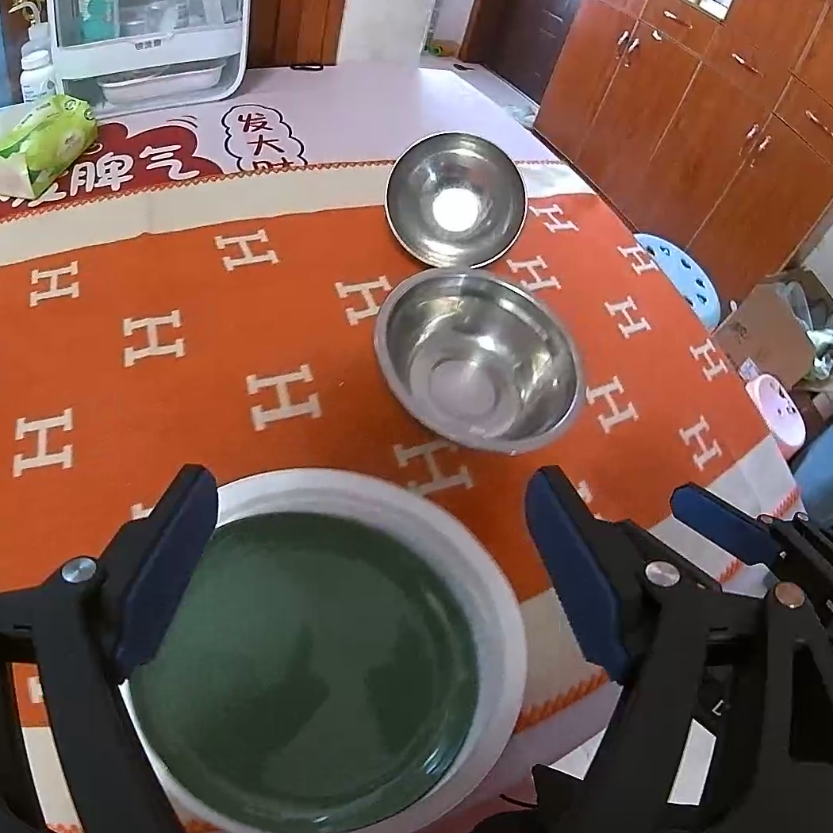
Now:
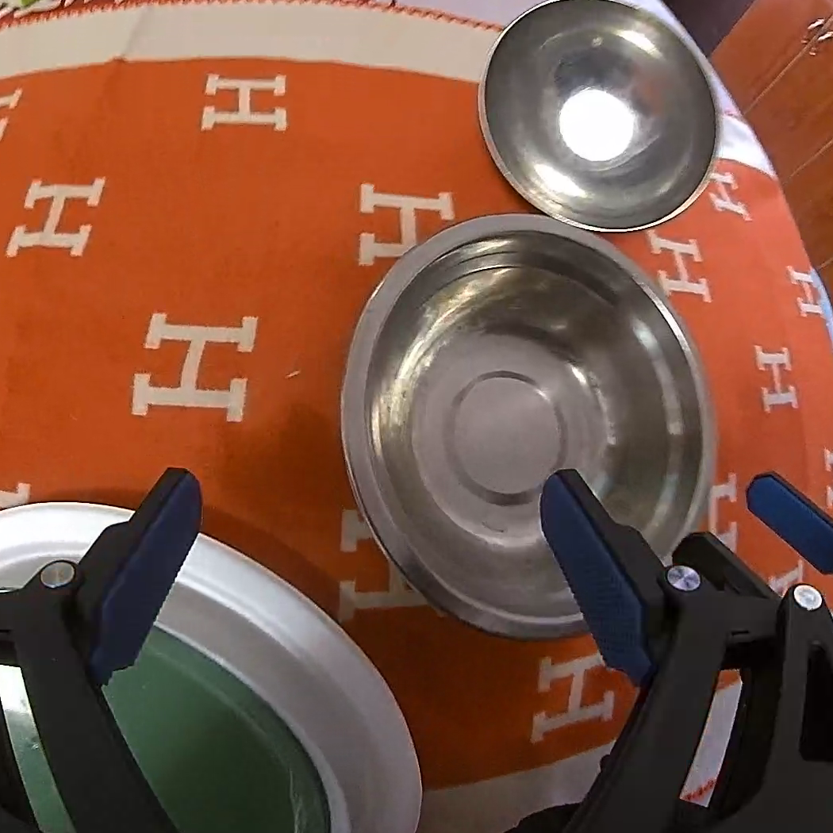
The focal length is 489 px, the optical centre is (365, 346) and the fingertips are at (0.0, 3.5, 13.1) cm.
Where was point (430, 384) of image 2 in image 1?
[414, 373]
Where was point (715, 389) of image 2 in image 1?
[579, 335]
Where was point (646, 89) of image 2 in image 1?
[478, 178]
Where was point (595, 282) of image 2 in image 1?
[485, 295]
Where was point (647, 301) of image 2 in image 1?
[520, 297]
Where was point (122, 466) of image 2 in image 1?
[260, 458]
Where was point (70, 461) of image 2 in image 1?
[225, 466]
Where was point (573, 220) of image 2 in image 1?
[459, 267]
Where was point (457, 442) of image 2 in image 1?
[437, 398]
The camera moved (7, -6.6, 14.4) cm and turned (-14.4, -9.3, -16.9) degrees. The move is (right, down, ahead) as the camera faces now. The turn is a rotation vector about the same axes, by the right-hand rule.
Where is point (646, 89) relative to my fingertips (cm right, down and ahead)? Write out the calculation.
In image 1: (478, 178)
Lens distortion: too large to triangulate
Depth ~ 19.4 cm
Right of the camera ~ 14.4 cm
Down from the camera ~ -13.2 cm
Offset = (right, down, depth) - fingertips = (14.4, -13.2, 19.4) - (0.0, 3.5, 13.1) = (14.4, -16.7, 6.3) cm
Between the fingers? no
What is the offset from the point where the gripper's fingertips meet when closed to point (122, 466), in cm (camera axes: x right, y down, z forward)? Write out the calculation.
In image 1: (260, 458)
Lens distortion: too large to triangulate
Depth ~ 16.8 cm
Right of the camera ~ -9.4 cm
Down from the camera ~ 4.6 cm
Offset = (right, down, depth) - fingertips = (-9.4, 4.6, 16.8) - (0.0, 3.5, 13.1) = (-9.4, 1.1, 3.7) cm
Between the fingers? no
